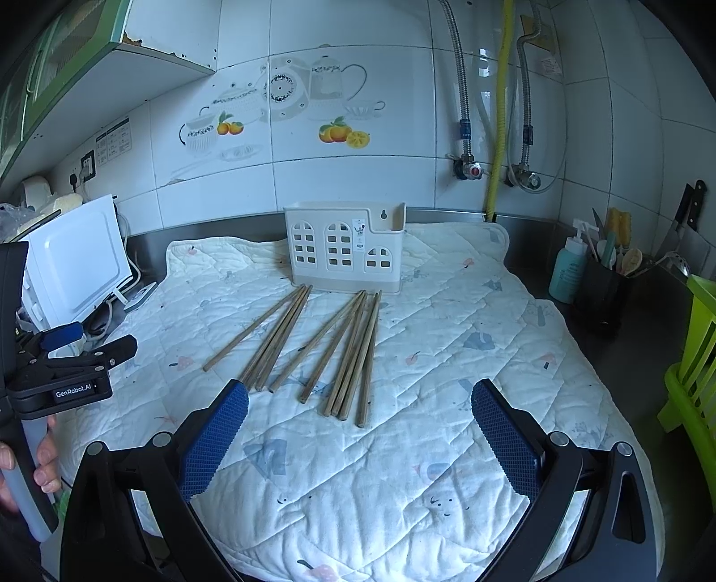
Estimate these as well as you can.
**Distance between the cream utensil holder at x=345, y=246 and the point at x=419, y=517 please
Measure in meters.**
about 0.370 m

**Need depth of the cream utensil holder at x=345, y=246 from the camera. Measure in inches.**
about 16.7 in

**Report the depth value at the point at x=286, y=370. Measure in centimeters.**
about 29.6 cm

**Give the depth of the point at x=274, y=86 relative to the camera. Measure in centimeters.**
about 40.5 cm

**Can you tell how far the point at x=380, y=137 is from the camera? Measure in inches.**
about 18.3 in

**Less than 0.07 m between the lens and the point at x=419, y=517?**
no

